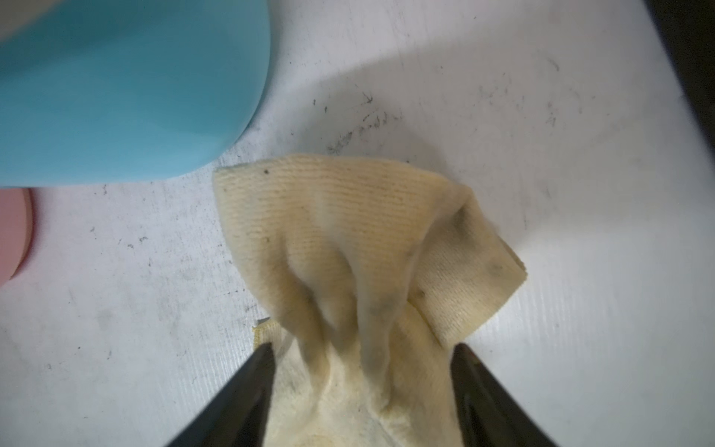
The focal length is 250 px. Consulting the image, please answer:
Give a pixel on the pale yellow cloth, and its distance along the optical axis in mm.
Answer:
(347,232), 88 mm

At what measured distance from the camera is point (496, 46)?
0.486ft

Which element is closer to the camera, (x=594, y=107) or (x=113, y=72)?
(x=113, y=72)

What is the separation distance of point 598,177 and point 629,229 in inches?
1.33

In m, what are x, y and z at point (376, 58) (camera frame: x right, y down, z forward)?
(0.010, -0.096, 0.159)

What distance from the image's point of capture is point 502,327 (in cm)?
16.1

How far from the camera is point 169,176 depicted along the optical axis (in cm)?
16.0

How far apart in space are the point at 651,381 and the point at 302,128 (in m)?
0.26

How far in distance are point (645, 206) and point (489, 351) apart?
11.9cm

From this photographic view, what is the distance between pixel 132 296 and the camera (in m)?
0.20

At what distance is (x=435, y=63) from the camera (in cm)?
15.4

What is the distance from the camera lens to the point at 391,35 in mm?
156

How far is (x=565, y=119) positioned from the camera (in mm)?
146

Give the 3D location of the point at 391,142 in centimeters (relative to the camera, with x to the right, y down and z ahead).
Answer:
(2.0, -4.7, 16.2)

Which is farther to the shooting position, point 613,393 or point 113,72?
point 613,393

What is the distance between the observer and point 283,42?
167 mm

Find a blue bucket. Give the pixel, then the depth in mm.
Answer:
(117,88), 90 mm

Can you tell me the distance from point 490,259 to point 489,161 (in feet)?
0.20

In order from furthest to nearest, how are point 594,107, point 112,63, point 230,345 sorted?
point 230,345 > point 594,107 > point 112,63
